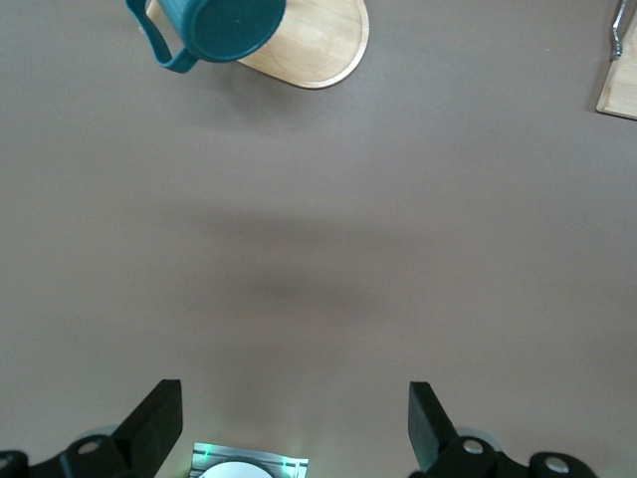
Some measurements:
<question>After going 47 centimeters forward, am I still short of the teal handle?
a: Yes
b: No</question>
<answer>b</answer>
<question>I'm aiming for the teal handle: left or right from here?
a: right
b: left</question>
<answer>b</answer>
<question>What vertical offset, in the gripper frame, lies between the teal handle and the gripper's approach axis?
a: down 23 centimeters
b: up 23 centimeters</question>
<answer>b</answer>
